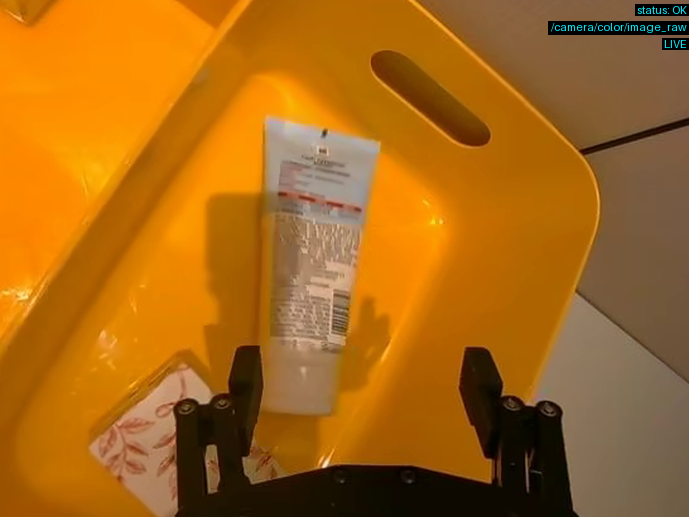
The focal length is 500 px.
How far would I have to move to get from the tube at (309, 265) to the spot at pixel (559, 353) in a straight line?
Roughly 0.226m.
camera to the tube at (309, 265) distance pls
Roughly 0.284m.
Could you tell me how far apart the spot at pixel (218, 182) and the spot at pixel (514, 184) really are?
Roughly 0.175m.
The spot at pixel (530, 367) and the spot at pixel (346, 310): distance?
Roughly 0.103m.
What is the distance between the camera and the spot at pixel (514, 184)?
Roughly 0.295m.
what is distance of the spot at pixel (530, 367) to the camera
Roughly 0.247m.
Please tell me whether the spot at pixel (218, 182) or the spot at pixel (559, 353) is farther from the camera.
The spot at pixel (559, 353).
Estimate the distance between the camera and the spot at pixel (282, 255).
Roughly 0.283m.
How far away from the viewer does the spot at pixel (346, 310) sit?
Roughly 0.289m.
